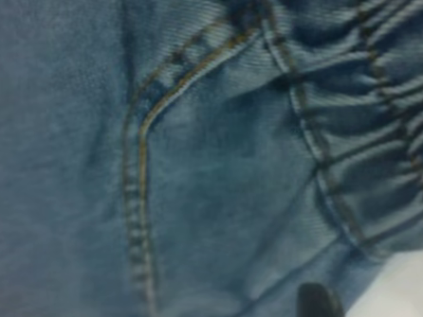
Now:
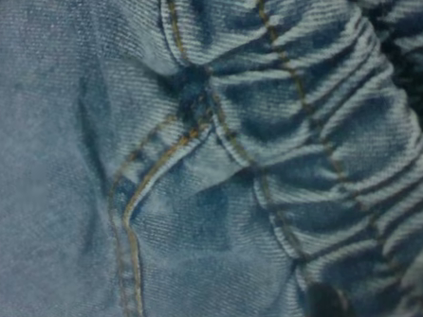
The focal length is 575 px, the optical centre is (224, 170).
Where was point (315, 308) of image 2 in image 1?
on the gripper
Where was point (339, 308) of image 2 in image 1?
on the gripper
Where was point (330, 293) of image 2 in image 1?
on the gripper
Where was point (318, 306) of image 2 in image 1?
on the gripper
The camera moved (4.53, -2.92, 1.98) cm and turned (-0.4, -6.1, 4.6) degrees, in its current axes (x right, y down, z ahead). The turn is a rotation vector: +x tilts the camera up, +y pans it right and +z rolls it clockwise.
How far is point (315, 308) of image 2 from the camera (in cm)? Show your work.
Match in image 1: it moves with the camera, so can't triangulate
Depth by eye ≈ 11.2 cm
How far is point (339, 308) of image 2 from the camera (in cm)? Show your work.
Match in image 1: it moves with the camera, so can't triangulate
Depth by eye ≈ 11.1 cm
